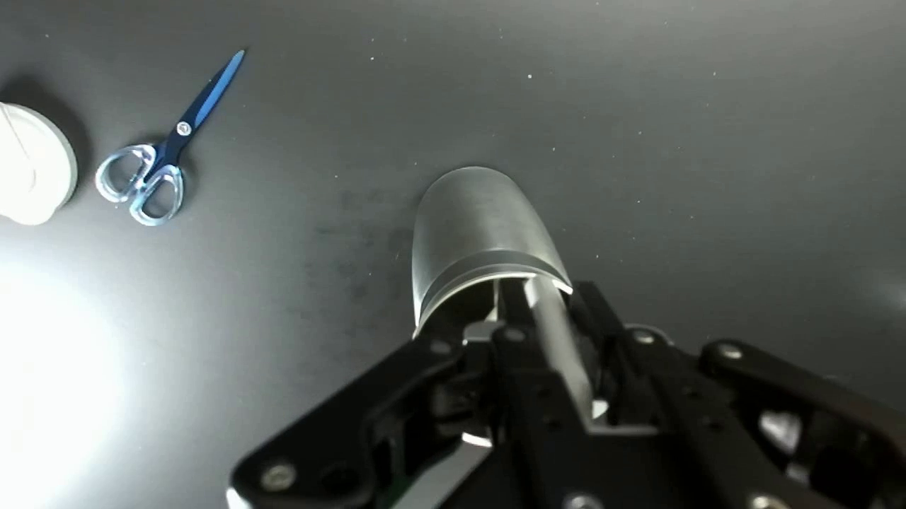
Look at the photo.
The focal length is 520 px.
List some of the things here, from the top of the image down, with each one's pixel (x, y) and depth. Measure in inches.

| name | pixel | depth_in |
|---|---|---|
| blue scissors | [159, 162] | 16.2 |
| white round container | [38, 169] | 15.8 |

